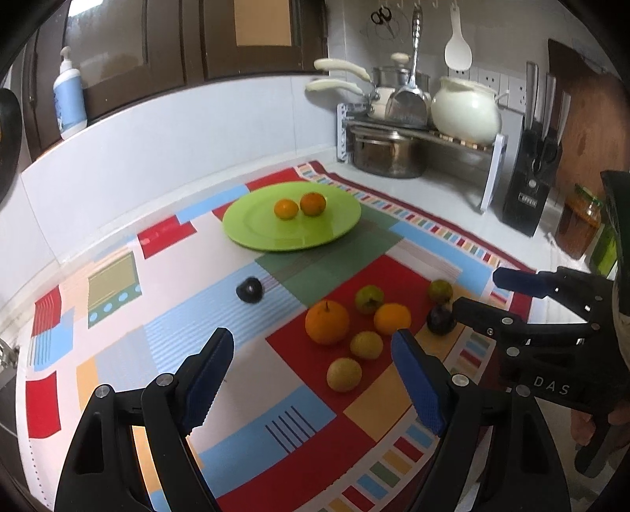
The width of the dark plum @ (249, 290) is 2.9 cm.
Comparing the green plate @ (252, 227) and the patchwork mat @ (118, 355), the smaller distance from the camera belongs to the patchwork mat.
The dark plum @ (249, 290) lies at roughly 24.5 cm from the camera.
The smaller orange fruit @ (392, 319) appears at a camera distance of 20.2 cm.
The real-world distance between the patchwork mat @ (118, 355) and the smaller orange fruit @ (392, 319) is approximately 29.8 cm.
